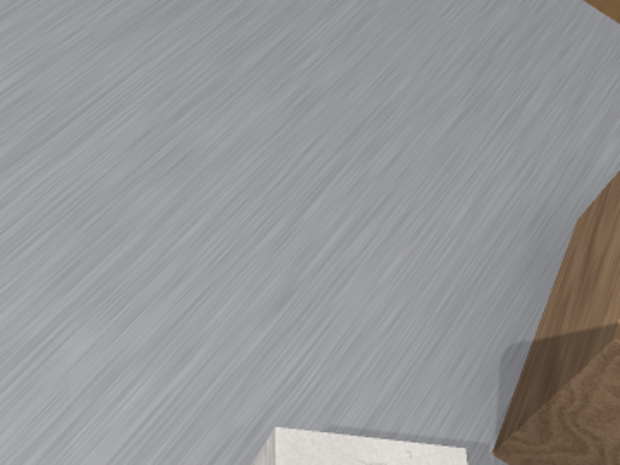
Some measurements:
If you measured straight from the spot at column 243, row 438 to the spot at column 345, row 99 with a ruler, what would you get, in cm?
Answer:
around 12.4 cm
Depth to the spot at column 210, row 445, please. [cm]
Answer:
around 24.6 cm
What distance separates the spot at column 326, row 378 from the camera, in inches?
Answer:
around 10.5 in
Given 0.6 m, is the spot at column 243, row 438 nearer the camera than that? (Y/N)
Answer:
Y
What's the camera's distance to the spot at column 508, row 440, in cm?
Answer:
around 26.0 cm
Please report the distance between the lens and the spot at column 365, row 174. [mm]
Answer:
around 311 mm
